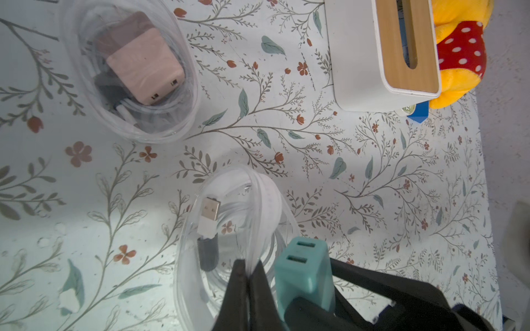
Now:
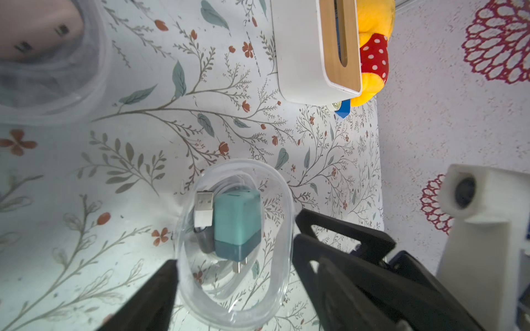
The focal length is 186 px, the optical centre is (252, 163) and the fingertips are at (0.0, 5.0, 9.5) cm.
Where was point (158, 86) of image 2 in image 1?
[228, 110]
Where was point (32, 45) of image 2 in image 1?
[159, 94]
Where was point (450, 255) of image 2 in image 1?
out of view
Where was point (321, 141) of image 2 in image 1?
[387, 150]
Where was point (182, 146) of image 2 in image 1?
[244, 156]
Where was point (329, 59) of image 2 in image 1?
[391, 64]
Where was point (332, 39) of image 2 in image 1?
[394, 43]
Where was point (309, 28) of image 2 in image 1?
[366, 37]
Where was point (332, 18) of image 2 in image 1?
[394, 22]
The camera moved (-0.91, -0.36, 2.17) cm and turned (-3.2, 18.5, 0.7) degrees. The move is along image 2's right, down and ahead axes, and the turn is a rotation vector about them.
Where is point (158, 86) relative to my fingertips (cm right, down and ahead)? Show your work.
Same point in image 1: (228, 110)
Lens distortion: small
With the camera's turn undone = (228, 110) rotated by (3.2, -18.5, -0.7) degrees = (160, 93)
Disparity in y = 93 - 86 = 7 px, too small to triangulate
Depth by eye ~ 13.8 cm
Right of the camera ~ -6.9 cm
Down from the camera ~ -5.4 cm
From the fingertips = (right, down, depth) - fingertips = (-6.9, -5.4, 13.8) - (0.0, 5.0, 9.5) = (-6.9, -10.4, 4.3) cm
Between the fingers? no
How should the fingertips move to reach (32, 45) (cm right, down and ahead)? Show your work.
Same point in image 1: (159, 94)
Lens distortion: small
With the camera's turn undone = (159, 94) rotated by (3.2, -18.5, -0.7) degrees = (60, 63)
Disparity in x = 60 - 32 = 28 px
Pixels from centre = 60 - 252 = -192 px
Depth = (focal length * move right - pixels from centre * move ahead) / disparity = (186 * (-0.91) - (-192) * 2.17) / 28 = (-169.26 - (-416.64)) / 28 = 247.38 / 28 = 8.8 cm
Right of the camera ~ -10.5 cm
Down from the camera ~ -5.4 cm
From the fingertips = (right, down, depth) - fingertips = (-10.5, -5.4, 8.8) - (0.0, 5.0, 9.5) = (-10.5, -10.4, -0.7) cm
Between the fingers? no
